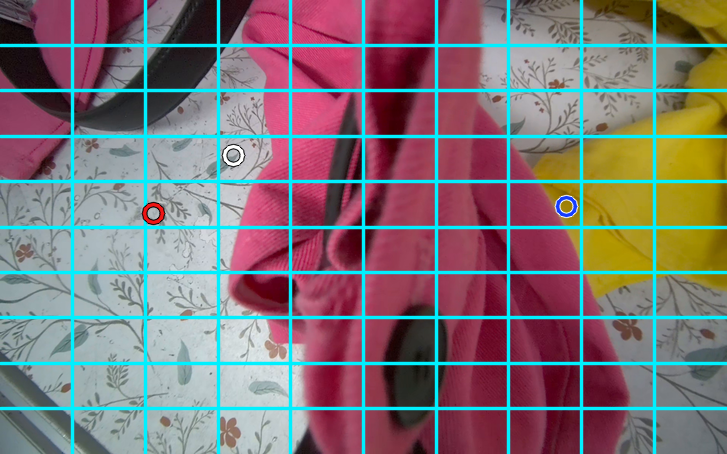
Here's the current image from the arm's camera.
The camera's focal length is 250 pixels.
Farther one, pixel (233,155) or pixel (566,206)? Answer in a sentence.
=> Of pixel (233,155) and pixel (566,206), the camera is farther from pixel (233,155).
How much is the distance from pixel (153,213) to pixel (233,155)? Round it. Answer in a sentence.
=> The distance from pixel (153,213) to pixel (233,155) is 8 cm.
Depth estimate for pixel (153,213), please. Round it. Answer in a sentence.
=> Relative to the camera, pixel (153,213) sits at a depth of 22 cm.
